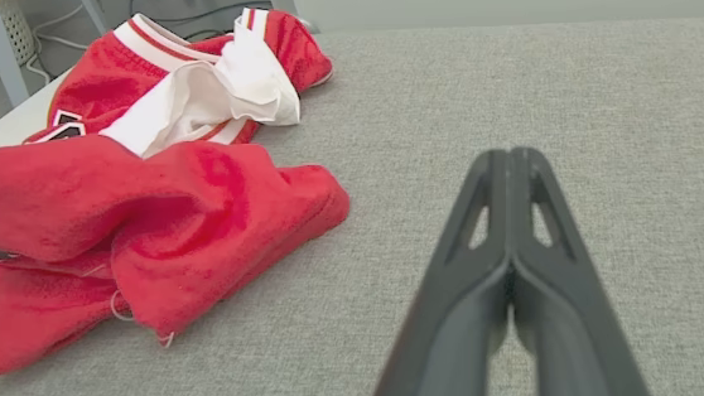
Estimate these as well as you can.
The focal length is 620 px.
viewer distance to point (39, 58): 141.7 cm.
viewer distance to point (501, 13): 67.5 cm.
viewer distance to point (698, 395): 21.0 cm.
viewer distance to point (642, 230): 26.3 cm.
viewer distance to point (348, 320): 27.5 cm.
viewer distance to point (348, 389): 25.4 cm.
